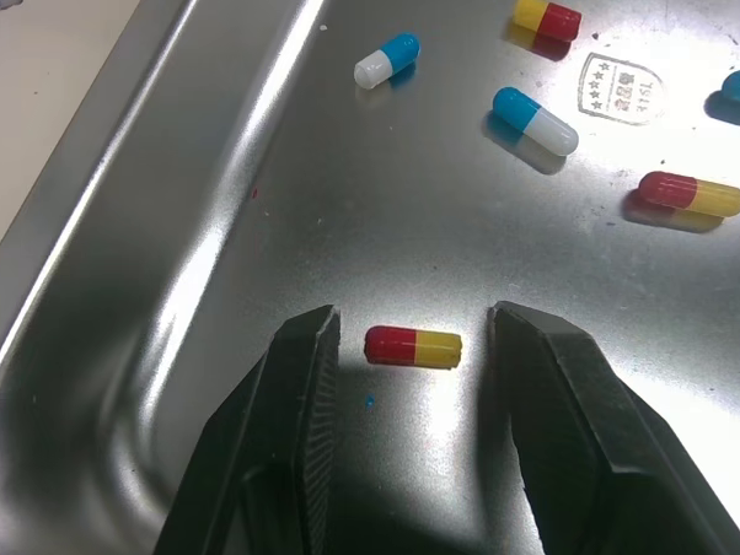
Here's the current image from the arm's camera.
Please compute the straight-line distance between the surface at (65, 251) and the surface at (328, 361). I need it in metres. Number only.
0.052

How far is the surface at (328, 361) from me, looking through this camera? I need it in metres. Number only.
0.087

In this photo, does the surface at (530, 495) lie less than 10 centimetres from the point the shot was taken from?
Yep

